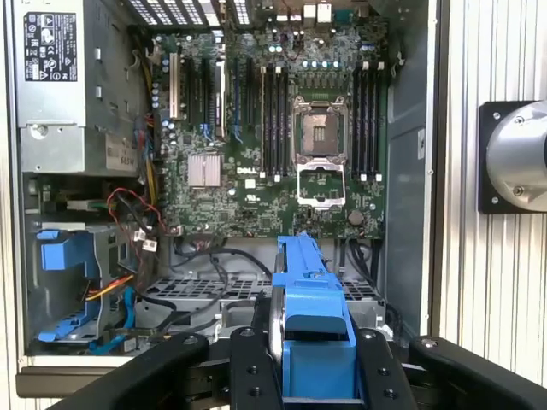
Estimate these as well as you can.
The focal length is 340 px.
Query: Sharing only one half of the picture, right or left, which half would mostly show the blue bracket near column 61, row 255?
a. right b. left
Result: b
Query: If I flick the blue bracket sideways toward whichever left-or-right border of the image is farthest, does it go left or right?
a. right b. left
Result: a
